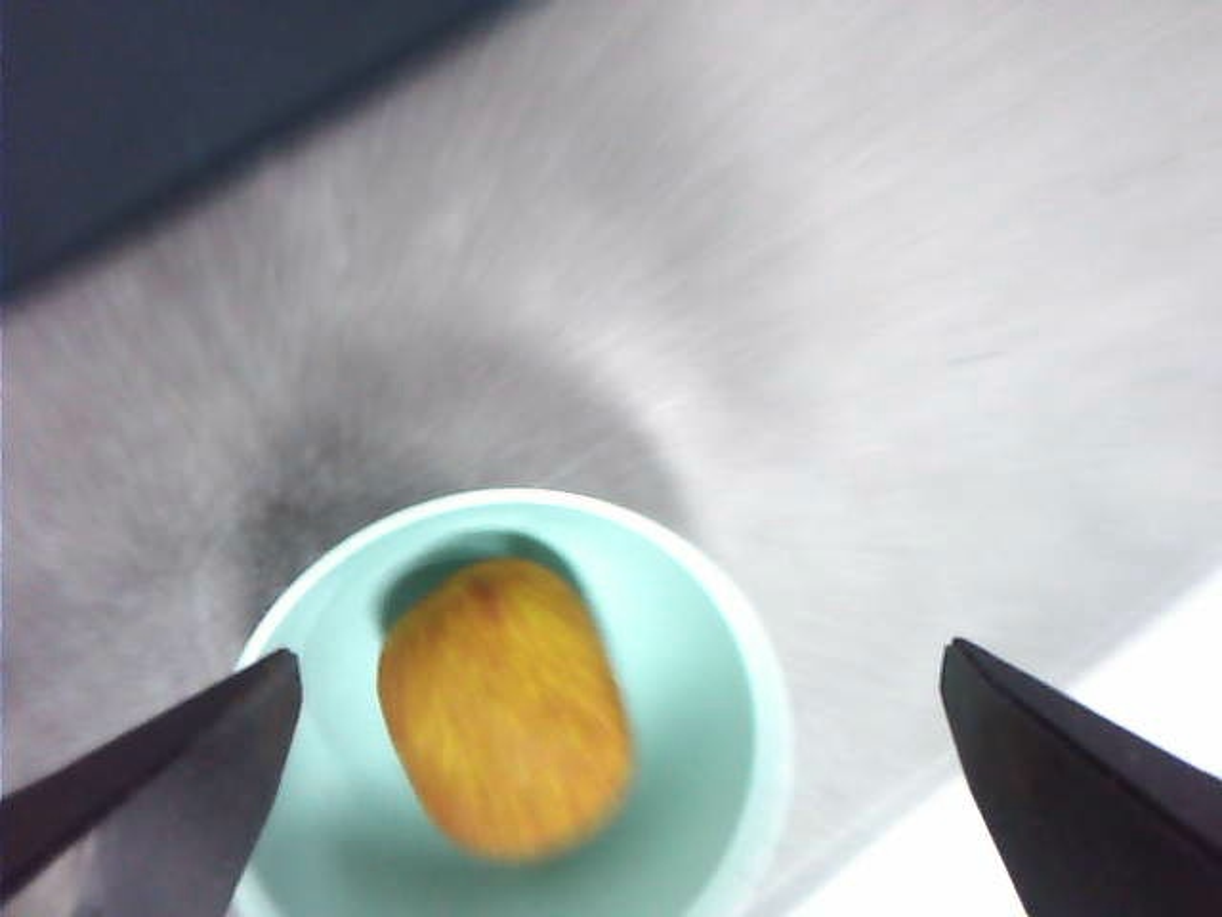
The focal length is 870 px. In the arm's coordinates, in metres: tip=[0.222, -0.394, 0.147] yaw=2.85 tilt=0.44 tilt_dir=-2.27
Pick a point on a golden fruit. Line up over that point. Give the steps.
Golden fruit: at (506, 709)
Where the gripper would land: (561, 594)
Offset right in the picture ~ -0.014 m
Offset up in the picture ~ -0.025 m
Picture right, in the arm's axes = (cos(yaw), sin(yaw)) = (cos(2.85), sin(2.85)) = (-0.958, 0.287)
Picture up, in the arm's axes = (-sin(yaw), cos(yaw)) = (-0.287, -0.958)
Move = offset right * picture right + offset up * picture up = -0.014 * (-0.958, 0.287) + (-0.025) * (-0.287, -0.958) = (0.021, 0.020) m
Target = tip + move = (0.222, -0.394) + (0.021, 0.020) = (0.243, -0.374) m
Length of the move = sqrt(0.021**2 + 0.020**2) = 0.029 m
Lined up already (within 0.02 m)? 0.029 >= 0.02, so no
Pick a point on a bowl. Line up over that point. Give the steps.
Bowl: at (755, 669)
Where the gripper would land: (561, 594)
Offset right in the picture ~ 0.046 m
Offset up in the picture ~ -0.018 m
Picture right, in the arm's axes = (cos(yaw), sin(yaw)) = (cos(2.85), sin(2.85)) = (-0.958, 0.287)
Picture up, in the arm's axes = (-sin(yaw), cos(yaw)) = (-0.287, -0.958)
Move = offset right * picture right + offset up * picture up = 0.046 * (-0.958, 0.287) + (-0.018) * (-0.287, -0.958) = (-0.039, 0.030) m
Target = tip + move = (0.222, -0.394) + (-0.039, 0.030) = (0.183, -0.364) m
Length of the move = sqrt((-0.039)**2 + 0.030**2) = 0.049 m
Lined up already (within 0.02 m)? 0.049 >= 0.02, so no
